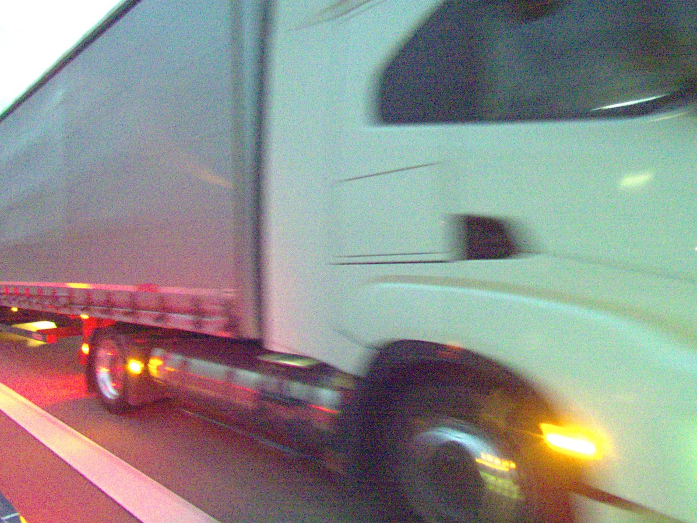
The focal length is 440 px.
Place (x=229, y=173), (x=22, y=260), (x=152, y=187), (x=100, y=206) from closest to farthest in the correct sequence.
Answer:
(x=229, y=173), (x=152, y=187), (x=100, y=206), (x=22, y=260)

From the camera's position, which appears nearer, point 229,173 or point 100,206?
point 229,173

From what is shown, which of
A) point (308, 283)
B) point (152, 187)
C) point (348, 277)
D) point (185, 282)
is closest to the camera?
point (348, 277)

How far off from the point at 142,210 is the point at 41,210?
103 inches

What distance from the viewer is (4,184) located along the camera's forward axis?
6.62 m

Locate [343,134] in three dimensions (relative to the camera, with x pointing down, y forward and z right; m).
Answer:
(-0.70, 2.47, -0.03)

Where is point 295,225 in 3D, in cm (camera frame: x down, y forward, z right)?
(-21, 269, -33)

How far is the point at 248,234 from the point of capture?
300 cm

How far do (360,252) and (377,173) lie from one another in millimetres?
426

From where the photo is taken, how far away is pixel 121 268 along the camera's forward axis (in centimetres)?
427

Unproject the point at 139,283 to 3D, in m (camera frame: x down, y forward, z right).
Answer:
(0.19, 3.87, -1.91)

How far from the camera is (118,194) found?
4.28m

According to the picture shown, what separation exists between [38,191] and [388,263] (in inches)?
210

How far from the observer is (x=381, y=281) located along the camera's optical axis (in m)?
2.36

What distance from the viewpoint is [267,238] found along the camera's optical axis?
9.44ft

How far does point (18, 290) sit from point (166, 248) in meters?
4.10

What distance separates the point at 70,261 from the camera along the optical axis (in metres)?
4.83

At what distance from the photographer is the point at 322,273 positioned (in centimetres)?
257

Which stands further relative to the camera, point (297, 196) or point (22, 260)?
point (22, 260)

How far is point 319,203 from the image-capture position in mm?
2618

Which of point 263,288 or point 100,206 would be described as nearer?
point 263,288

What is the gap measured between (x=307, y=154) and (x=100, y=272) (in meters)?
2.97

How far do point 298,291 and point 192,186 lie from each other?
1.35 m
